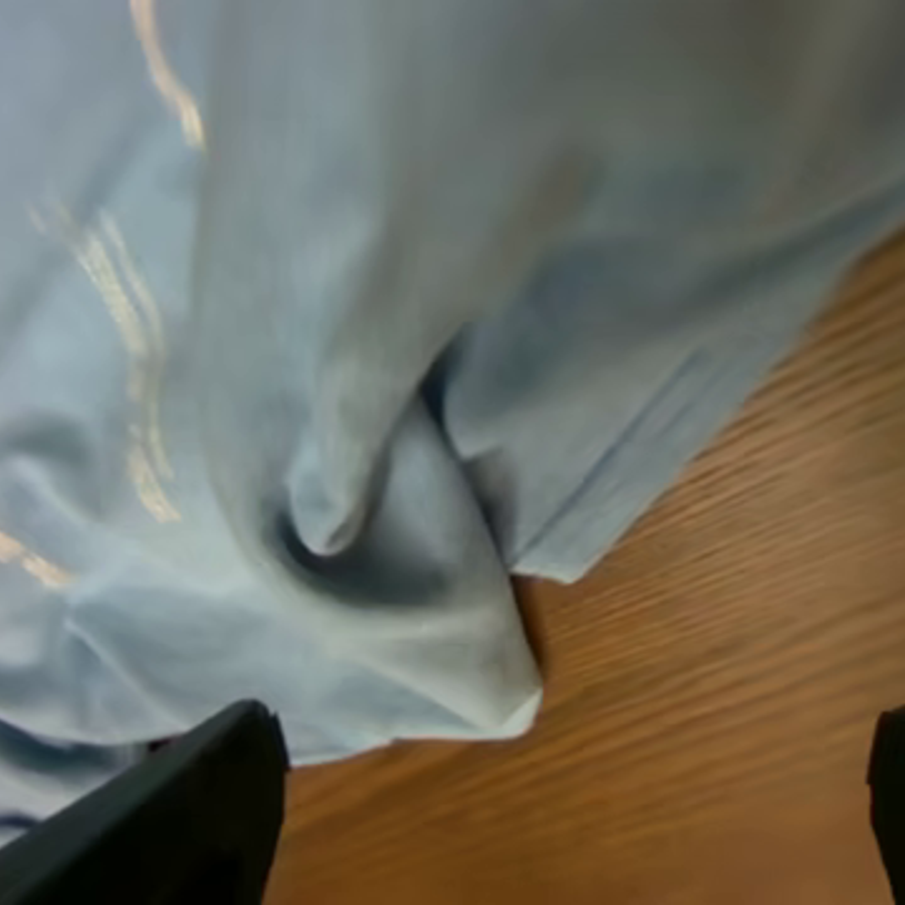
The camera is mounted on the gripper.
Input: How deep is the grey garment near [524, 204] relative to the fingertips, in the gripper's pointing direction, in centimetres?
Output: Approximately 10.3 cm
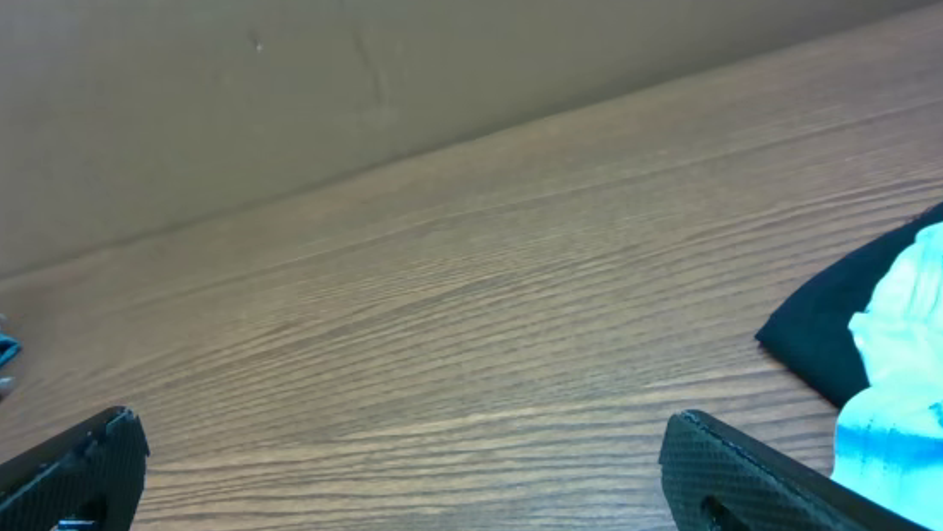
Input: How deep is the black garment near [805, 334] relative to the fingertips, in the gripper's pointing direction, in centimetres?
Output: Approximately 14.9 cm
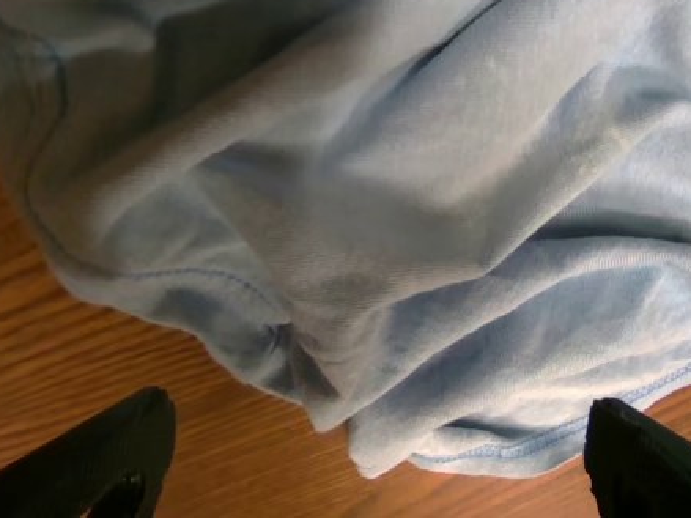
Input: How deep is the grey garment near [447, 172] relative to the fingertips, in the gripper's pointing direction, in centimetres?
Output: Approximately 6.6 cm
